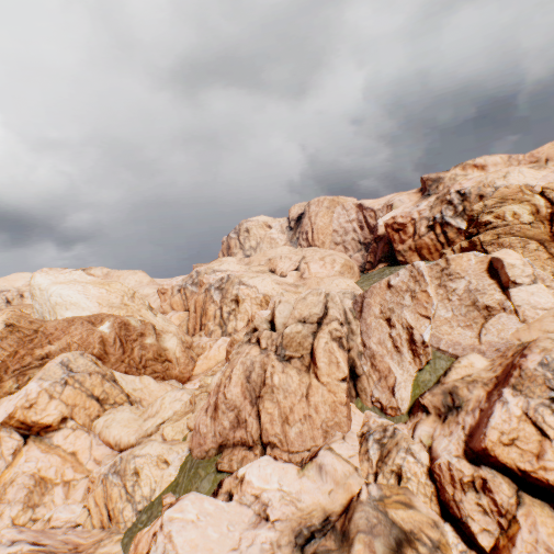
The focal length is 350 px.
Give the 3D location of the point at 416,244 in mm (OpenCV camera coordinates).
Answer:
(30383, -7222, 74246)

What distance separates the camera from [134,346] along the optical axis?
4642 centimetres

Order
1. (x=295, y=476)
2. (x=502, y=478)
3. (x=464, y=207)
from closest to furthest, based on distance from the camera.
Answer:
(x=502, y=478)
(x=295, y=476)
(x=464, y=207)

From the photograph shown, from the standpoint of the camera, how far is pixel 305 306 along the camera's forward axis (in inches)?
922

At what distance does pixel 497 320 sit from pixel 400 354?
563 cm

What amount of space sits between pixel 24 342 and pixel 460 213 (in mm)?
72883

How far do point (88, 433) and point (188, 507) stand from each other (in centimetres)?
2326

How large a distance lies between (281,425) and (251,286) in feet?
164

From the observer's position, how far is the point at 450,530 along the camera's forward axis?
1389cm

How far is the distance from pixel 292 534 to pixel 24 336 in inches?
1603

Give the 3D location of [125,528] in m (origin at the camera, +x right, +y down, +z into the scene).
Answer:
(-9.28, 15.47, 23.61)

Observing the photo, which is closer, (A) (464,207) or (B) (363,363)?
(B) (363,363)

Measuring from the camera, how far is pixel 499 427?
13.1 m

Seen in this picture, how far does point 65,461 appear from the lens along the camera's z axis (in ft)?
105

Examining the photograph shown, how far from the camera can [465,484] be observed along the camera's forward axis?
1349cm

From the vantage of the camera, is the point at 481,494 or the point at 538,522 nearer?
the point at 538,522

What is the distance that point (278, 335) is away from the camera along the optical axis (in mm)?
24934

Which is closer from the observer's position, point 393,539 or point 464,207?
point 393,539

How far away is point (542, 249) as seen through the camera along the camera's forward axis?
20.8 m

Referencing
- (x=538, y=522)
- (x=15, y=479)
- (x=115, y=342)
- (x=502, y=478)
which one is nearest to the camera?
(x=538, y=522)

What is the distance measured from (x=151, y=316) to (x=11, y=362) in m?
20.5

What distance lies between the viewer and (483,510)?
42.8 feet

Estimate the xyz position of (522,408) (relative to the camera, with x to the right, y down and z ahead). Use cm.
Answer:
(935, 496, 1324)
